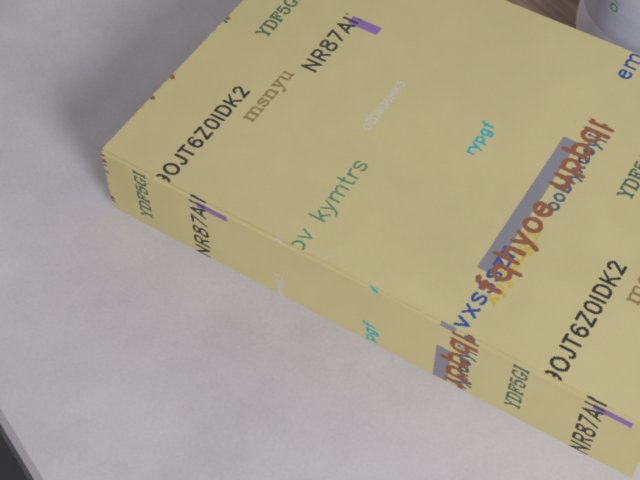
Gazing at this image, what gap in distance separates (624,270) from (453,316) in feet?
0.16

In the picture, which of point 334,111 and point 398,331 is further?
point 334,111

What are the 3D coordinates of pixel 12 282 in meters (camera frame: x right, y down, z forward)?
(-0.092, 0.013, 0.367)

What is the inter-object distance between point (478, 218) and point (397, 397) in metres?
0.06

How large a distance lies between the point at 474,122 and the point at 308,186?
5.5 cm

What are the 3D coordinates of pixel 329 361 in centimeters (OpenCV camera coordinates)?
(0.3, 3.5, 35.0)

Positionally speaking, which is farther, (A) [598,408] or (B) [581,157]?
(B) [581,157]

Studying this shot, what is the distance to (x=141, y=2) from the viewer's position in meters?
0.44

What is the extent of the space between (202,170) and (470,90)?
8.6 centimetres

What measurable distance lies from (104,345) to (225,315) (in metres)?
0.04

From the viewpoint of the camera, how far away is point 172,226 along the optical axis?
0.37 metres

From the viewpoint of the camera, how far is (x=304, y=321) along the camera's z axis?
1.175 ft

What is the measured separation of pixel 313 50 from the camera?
0.39 metres

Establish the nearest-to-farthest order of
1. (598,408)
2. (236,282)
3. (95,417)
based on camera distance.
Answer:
1. (598,408)
2. (95,417)
3. (236,282)

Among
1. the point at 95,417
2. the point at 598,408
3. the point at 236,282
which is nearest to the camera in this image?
the point at 598,408

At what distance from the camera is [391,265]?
0.34 meters

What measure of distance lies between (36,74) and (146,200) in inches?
3.16

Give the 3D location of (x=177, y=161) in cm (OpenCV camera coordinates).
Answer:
(-4.2, -2.3, 35.8)

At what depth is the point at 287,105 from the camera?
0.37 meters

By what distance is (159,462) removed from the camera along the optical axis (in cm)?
33.2

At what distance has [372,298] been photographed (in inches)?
13.20

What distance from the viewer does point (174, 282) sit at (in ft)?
1.20
